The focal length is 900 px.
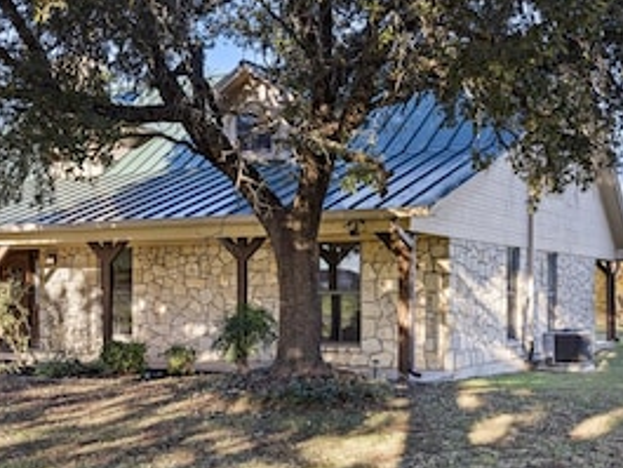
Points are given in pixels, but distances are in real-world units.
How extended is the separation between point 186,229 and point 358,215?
319 centimetres

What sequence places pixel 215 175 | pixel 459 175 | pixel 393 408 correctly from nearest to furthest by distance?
pixel 393 408 < pixel 459 175 < pixel 215 175

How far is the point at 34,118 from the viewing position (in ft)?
32.2

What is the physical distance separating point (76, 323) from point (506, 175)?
8.28m

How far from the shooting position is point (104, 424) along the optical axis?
9216mm

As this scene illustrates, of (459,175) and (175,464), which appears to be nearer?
(175,464)

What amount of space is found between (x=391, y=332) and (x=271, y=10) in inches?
235

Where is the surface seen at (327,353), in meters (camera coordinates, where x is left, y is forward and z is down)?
(-0.24, 14.10, 1.89)

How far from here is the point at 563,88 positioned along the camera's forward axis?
28.0 feet

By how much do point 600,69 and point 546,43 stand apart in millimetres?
1764

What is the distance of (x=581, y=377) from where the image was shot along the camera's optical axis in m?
14.5

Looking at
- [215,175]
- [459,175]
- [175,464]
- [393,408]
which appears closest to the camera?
[175,464]

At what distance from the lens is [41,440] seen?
820cm

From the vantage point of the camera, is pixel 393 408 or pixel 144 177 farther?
pixel 144 177

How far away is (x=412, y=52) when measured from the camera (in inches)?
340

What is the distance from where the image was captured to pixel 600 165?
11.9 m

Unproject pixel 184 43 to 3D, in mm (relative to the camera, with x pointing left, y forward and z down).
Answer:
(1383, 9781, -2042)

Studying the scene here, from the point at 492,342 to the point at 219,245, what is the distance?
495 cm

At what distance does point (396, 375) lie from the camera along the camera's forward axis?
13.4 meters

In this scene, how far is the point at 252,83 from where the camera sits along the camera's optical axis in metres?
15.2

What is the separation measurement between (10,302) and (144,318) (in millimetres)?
2492

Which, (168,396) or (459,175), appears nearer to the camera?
(168,396)

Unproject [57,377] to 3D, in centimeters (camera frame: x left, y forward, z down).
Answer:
(394, 1354, 222)
